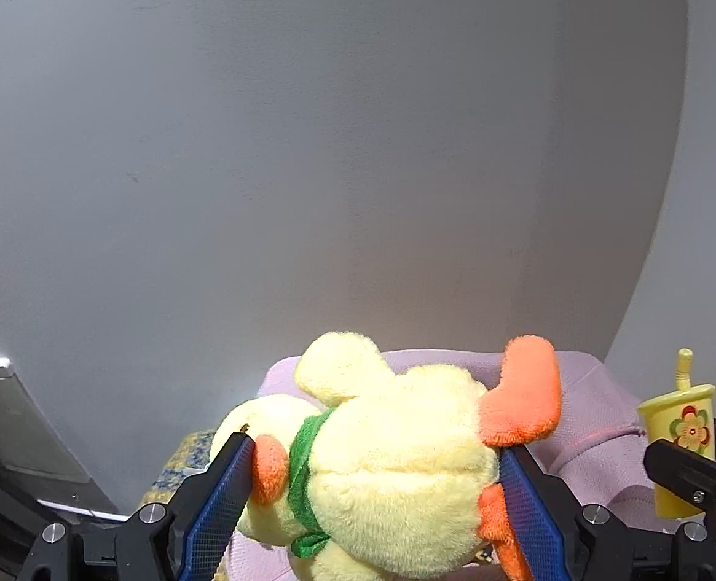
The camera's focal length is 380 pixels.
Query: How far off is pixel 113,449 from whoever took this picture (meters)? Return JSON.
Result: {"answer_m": 0.495}
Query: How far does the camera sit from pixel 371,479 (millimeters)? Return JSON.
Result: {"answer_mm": 95}
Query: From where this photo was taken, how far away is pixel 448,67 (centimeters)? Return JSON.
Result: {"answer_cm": 28.3}
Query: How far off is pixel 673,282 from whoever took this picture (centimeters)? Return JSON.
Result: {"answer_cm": 31.5}
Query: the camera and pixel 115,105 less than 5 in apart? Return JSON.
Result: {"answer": false}
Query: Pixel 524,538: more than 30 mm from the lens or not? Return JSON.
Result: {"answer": true}
